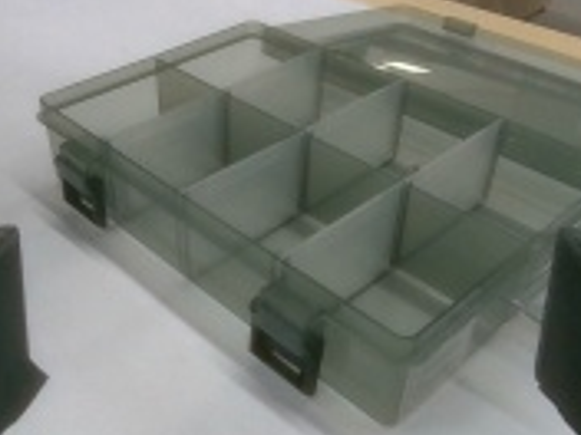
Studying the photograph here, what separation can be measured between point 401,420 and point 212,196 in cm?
10.1

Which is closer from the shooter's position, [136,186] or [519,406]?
[519,406]

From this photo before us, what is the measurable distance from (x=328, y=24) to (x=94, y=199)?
0.641 ft

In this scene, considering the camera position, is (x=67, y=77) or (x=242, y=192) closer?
(x=242, y=192)

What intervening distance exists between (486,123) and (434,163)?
4.8 centimetres

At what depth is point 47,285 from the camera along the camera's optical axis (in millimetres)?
267

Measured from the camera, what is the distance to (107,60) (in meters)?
0.423

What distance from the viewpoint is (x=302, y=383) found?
22.3 cm

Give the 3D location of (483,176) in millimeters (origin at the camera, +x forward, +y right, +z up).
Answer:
(304, 78, 17)

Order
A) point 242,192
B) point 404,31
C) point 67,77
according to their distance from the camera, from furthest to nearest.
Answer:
point 404,31 > point 67,77 > point 242,192

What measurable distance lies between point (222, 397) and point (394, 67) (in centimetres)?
24.6

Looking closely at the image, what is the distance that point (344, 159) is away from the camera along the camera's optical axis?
0.901 feet

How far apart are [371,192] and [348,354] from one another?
0.078 m

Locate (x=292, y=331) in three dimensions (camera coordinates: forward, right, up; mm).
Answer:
(216, 0, -34)

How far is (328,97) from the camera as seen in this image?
35.9 centimetres

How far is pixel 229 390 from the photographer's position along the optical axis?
23.2 cm

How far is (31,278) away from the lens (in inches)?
10.66

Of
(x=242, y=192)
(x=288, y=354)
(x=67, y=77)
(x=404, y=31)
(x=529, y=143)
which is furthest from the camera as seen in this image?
(x=404, y=31)

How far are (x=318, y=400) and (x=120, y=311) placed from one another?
3.15 inches

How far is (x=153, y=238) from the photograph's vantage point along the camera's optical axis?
275 millimetres

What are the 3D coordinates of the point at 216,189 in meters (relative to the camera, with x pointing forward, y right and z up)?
(0.260, -0.027, 0.010)

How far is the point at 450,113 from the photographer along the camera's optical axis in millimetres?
314

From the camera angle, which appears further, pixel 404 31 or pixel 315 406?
pixel 404 31
